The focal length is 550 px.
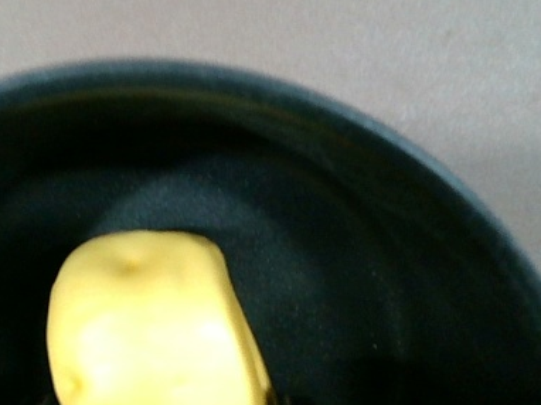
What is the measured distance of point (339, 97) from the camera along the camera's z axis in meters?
0.179

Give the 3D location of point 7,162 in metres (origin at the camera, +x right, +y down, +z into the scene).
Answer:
(-0.073, -0.011, 0.145)

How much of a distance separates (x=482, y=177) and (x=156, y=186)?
0.105 m

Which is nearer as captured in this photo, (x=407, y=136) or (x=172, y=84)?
(x=172, y=84)

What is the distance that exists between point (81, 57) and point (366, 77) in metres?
0.092

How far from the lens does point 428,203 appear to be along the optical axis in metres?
0.105

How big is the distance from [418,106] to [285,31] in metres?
0.049

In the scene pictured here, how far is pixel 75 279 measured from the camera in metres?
0.139

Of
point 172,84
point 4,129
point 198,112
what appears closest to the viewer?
point 172,84

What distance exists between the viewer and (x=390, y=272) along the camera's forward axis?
17.7 centimetres

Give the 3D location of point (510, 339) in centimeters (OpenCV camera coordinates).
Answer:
(4.8, 2.8, 11.6)

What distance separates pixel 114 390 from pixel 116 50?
0.343 feet

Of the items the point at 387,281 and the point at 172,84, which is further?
the point at 387,281

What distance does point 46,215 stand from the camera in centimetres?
16.9

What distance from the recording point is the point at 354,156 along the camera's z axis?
0.355ft

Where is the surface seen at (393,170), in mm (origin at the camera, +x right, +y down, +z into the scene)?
(21, -6, 100)

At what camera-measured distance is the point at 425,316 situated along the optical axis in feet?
0.560

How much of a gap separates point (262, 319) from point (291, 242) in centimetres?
2.6

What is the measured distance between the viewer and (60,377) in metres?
0.133

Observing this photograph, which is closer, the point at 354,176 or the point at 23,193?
the point at 354,176

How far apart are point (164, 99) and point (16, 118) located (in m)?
0.029

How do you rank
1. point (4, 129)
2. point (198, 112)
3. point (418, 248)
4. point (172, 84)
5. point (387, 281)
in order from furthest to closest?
point (387, 281)
point (418, 248)
point (198, 112)
point (4, 129)
point (172, 84)

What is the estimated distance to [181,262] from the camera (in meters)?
0.141
